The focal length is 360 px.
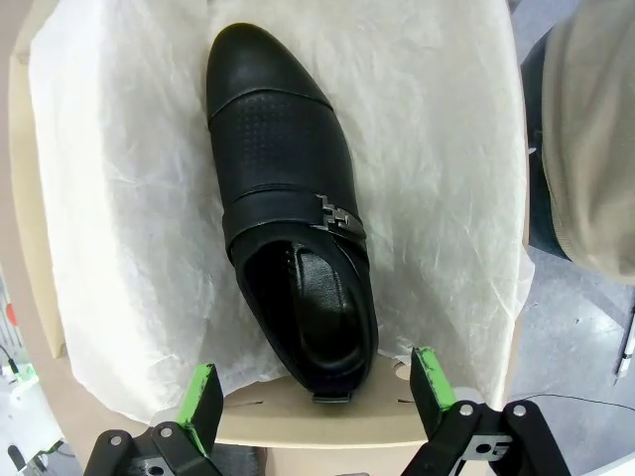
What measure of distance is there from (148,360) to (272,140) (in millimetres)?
152

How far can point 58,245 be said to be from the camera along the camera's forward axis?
0.936ft

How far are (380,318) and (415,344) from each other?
0.039 meters

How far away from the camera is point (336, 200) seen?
0.207m

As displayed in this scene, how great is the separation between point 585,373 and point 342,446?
163.5cm

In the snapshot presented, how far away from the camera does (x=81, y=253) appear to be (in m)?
0.228

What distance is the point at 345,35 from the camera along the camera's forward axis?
0.250m

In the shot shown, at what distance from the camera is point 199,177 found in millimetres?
222

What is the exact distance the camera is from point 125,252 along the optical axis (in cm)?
18.2

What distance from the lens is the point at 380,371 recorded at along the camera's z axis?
0.268 meters

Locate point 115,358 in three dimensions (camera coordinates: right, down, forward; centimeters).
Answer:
(-14.4, 8.0, 22.4)

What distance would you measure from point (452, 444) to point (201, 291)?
18.3cm

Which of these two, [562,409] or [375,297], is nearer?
[375,297]

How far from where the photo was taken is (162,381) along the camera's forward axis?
20.0 centimetres

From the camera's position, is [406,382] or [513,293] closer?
[513,293]

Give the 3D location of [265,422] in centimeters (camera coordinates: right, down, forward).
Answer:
(-3.4, 11.7, 22.0)

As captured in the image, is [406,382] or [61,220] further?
[61,220]

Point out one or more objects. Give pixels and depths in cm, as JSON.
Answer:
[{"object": "shoe", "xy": [288, 199], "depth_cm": 19.3}]
